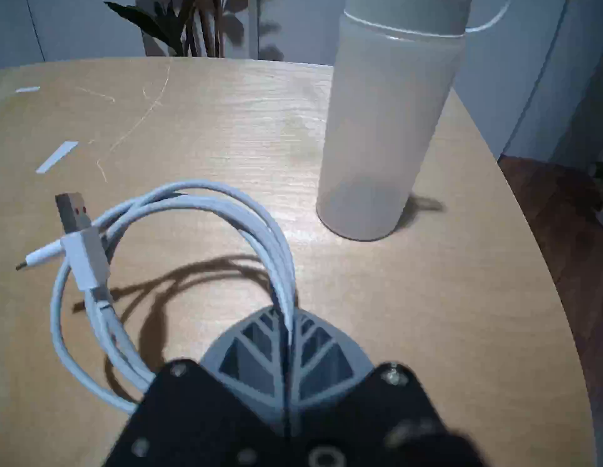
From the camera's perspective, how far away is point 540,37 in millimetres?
1074

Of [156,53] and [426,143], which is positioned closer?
[426,143]

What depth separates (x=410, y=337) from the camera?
0.139m

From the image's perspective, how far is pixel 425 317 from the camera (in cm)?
14.6

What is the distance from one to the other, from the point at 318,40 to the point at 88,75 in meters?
1.325

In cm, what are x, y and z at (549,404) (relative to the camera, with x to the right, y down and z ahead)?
(11.3, 7.7, 11.8)

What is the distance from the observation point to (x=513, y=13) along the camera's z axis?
102.8cm

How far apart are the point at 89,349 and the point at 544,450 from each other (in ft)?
0.665

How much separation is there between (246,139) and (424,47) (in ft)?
0.554

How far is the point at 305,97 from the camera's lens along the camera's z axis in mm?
298

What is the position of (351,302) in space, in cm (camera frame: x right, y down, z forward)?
(2.5, 3.4, 15.0)

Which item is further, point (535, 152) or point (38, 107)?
point (535, 152)

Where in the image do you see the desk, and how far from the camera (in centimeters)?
(431, 307), 15.0 centimeters

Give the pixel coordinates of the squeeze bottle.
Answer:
(388, 111)

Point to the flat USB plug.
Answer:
(71, 210)

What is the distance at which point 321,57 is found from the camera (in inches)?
56.85

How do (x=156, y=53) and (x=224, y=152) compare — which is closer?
(x=224, y=152)

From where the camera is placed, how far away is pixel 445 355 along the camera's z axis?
134 mm

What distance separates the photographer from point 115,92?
29.8 centimetres
